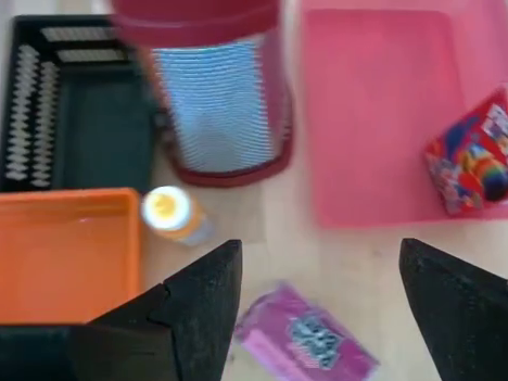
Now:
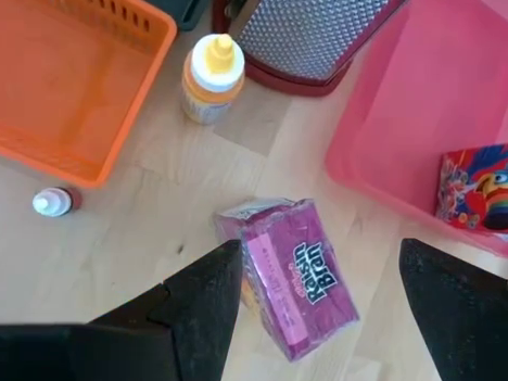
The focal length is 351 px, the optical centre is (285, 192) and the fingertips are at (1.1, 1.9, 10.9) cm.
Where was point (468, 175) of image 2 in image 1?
[449, 160]
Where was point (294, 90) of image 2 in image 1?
[258, 177]
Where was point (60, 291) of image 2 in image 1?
out of view
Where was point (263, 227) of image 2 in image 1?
[252, 323]
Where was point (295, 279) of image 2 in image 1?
[301, 355]
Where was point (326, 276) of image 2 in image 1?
[330, 337]
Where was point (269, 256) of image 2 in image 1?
[267, 347]
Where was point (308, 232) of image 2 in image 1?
[296, 307]
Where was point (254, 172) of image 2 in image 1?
[261, 259]
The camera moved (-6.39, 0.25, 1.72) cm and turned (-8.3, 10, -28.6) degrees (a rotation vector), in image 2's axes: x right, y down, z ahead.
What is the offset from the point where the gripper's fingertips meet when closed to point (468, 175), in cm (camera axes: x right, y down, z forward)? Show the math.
Same point in image 1: (449, 160)
Lens distortion: small
Corrected for the turn = (449, 160) rotated by (8.3, -10, 28.6) degrees = (390, 178)
Parallax in x = 390 - 468 = -78 px
Pixels from centre = 390 - 285 = 105 px
Depth = (focal length * move right - pixels from centre * move ahead) / parallax = (351 * (-6.39) - 105 * 1.72) / (-78) = (-2242.89 - 180.6) / (-78) = -2423.49 / (-78) = 31.1 cm
Right of the camera = (x - centre x) * depth / focal length = (468 - 285) * 31.1 / 351 = 16.2 cm
Down from the camera = (y - centre y) * depth / focal length = (175 - 192) * 31.1 / 351 = -1.5 cm
From the fingertips = (right, down, depth) - fingertips = (16.2, -1.5, 31.1) - (1.1, 1.9, 10.9) = (15.1, -3.4, 20.2) cm
Would closing now pinch that exact spot? no
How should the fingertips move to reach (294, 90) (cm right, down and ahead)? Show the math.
Same point in image 1: (258, 177)
Lens distortion: small
Corrected for the turn = (258, 177) rotated by (8.3, -10, 28.6) degrees = (220, 99)
Parallax in x = 220 - 294 = -74 px
Pixels from centre = 220 - 285 = -65 px
Depth = (focal length * move right - pixels from centre * move ahead) / parallax = (351 * (-6.39) - (-65) * 1.72) / (-74) = (-2242.89 - (-111.8)) / (-74) = -2131.09 / (-74) = 28.8 cm
Right of the camera = (x - centre x) * depth / focal length = (294 - 285) * 28.8 / 351 = 0.7 cm
Down from the camera = (y - centre y) * depth / focal length = (90 - 192) * 28.8 / 351 = -8.4 cm
From the fingertips = (right, down, depth) - fingertips = (0.7, -8.4, 28.8) - (1.1, 1.9, 10.9) = (-0.4, -10.3, 17.9) cm
Would closing now pinch that exact spot? no
